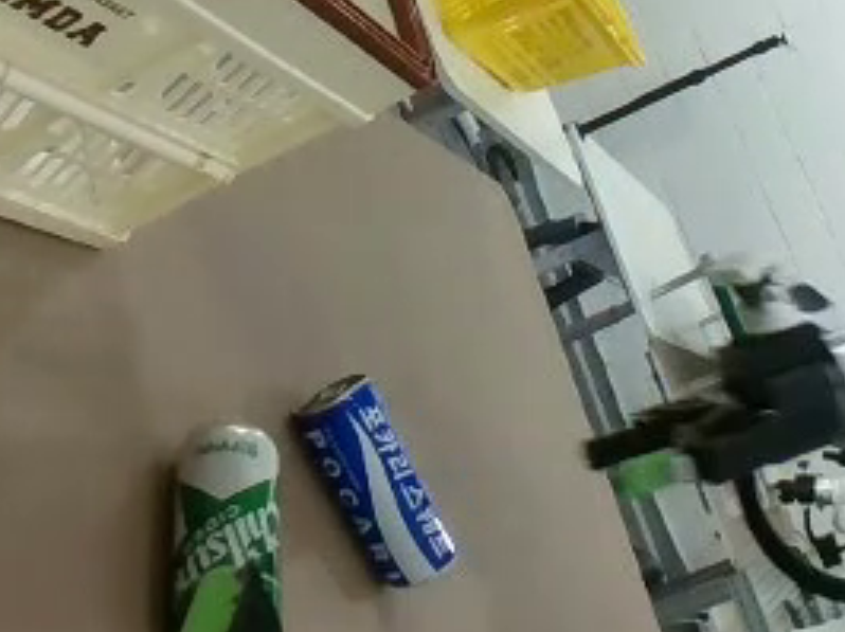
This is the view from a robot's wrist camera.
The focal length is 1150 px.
Input: Please say whether the blue can located at (347,436) is narrow enough for gripper fingers that open to 10 centimetres.
Output: yes
Input: On the screen, to get to the basket located at (519,1), which vertical direction does the green can located at (230,522) need to take?
Output: up
Input: The blue can located at (347,436) doesn't move. Which way, right or left, does the basket located at (519,1) need to travel in the image to reach it?
Output: left
Input: In image coordinates, must the basket located at (519,1) move up or down to reach the blue can located at (347,436)?
Output: down
Input: Seen in the photo, is the green can located at (230,522) positioned left or right of the basket located at (519,1)?
Output: left
Input: To end up at the blue can located at (347,436), does the basket located at (519,1) have to move farther from the camera or closer to it?
Output: closer
Input: Relative to the green can located at (230,522), is the basket located at (519,1) farther from or closer to the camera?
Output: farther
